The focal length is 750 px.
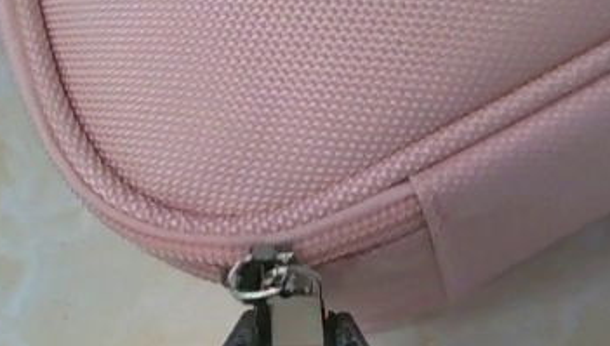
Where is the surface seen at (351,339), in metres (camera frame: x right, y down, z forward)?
(0.008, 0.027, 0.121)

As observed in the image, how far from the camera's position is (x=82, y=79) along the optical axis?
0.133 meters

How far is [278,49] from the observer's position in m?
0.121

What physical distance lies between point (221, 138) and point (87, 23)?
3.4 cm

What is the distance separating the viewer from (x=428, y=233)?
127mm

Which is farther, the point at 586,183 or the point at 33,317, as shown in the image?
the point at 33,317

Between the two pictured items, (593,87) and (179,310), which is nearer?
(593,87)

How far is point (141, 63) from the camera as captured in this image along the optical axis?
0.129 m

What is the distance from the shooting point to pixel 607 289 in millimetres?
190

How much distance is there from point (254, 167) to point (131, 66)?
2.9 cm

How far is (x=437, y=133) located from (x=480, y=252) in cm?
3.7

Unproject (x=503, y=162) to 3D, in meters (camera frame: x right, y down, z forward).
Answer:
(0.031, -0.002, 0.119)

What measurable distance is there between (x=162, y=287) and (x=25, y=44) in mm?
99

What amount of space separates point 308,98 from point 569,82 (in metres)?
0.040

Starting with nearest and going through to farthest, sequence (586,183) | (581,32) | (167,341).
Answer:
(581,32)
(586,183)
(167,341)

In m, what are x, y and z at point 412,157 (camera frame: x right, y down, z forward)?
(0.017, -0.002, 0.117)

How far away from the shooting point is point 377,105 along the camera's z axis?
11.7 centimetres

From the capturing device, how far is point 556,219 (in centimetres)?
14.9

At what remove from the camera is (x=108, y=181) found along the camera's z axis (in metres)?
0.128

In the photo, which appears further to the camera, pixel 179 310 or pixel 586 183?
pixel 179 310

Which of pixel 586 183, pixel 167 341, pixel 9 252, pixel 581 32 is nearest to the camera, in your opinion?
pixel 581 32

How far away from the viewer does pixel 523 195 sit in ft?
0.426

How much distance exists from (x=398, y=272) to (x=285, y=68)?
0.144 feet
